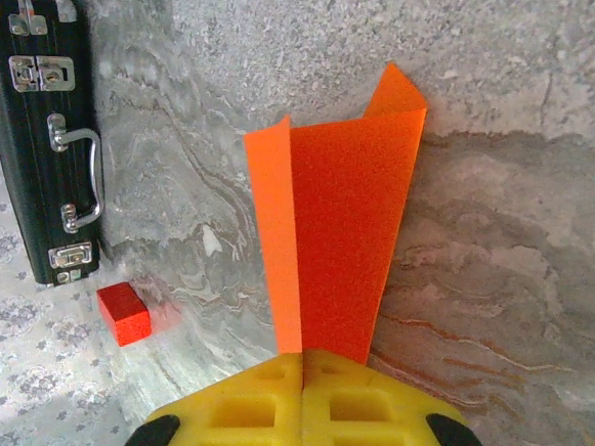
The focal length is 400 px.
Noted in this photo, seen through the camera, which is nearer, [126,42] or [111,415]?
[126,42]

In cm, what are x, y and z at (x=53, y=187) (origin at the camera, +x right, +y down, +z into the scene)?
(-22.3, -3.2, 36.4)

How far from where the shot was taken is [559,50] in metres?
0.08

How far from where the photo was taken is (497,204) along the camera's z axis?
0.09 metres

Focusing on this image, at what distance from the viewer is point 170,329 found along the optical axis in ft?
1.07

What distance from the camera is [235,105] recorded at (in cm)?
17.2

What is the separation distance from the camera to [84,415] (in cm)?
63.6

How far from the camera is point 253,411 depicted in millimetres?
73

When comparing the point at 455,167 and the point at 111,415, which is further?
the point at 111,415

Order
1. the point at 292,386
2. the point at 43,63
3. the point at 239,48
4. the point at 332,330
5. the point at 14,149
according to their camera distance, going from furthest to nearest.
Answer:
the point at 14,149, the point at 43,63, the point at 239,48, the point at 332,330, the point at 292,386

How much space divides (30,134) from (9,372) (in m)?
0.46

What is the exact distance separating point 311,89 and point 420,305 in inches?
3.05

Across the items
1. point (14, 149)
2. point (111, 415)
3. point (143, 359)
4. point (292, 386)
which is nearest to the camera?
point (292, 386)

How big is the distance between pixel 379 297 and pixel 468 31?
0.08 m

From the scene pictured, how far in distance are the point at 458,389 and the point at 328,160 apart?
2.99 inches

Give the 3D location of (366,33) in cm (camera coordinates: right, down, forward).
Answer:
(1.9, -5.3, 11.1)

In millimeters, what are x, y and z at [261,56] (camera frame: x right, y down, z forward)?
(-14, -63, 150)

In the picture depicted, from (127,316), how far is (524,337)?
337 mm

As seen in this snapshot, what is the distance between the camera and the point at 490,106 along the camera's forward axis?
3.53 inches

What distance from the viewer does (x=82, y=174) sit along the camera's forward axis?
373 millimetres

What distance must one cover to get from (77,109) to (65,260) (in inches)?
6.57

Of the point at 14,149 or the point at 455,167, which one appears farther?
the point at 14,149

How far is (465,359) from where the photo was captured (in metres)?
0.11
